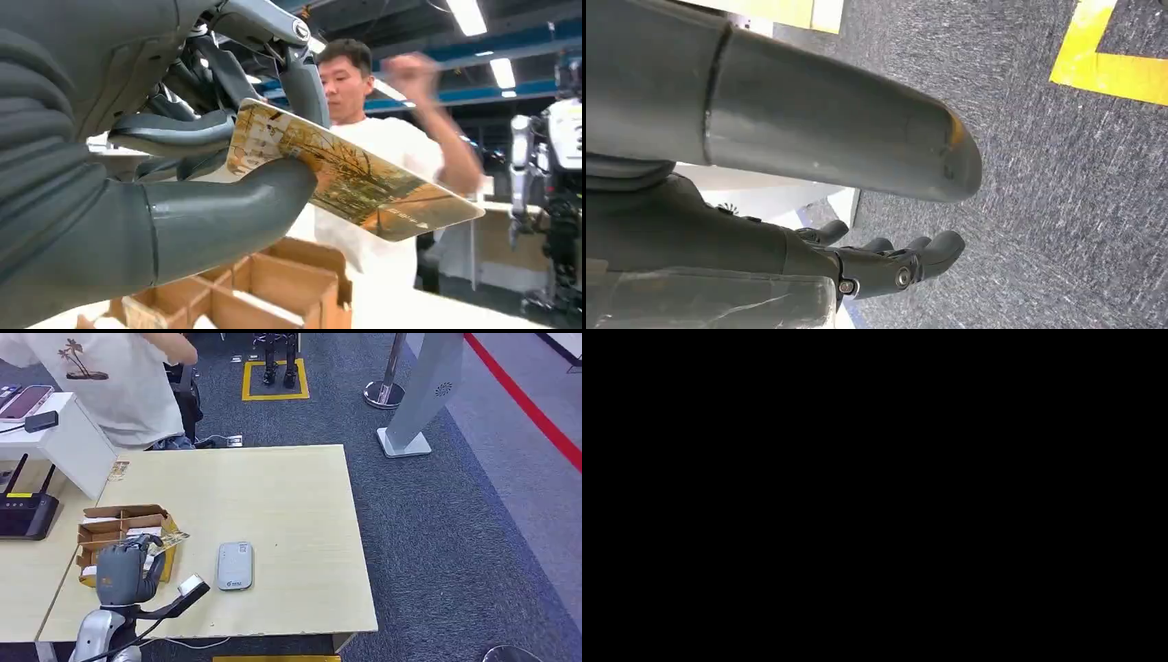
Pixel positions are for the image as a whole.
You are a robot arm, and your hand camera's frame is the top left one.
**For this image, determine the depth of the surface at (345, 298). Answer in millimeters. Digits only.**
307

**For my depth test, please say which of the surface at (492, 215) and the surface at (531, 172) is the farther object.**
surface at (492, 215)

**Work out how far the surface at (531, 172) is from the surface at (529, 217). Answer in millimeters. Digits only.**
170

**Would the surface at (529, 217) be more than 400 mm from the camera in this shot? Yes or no?**
Yes.

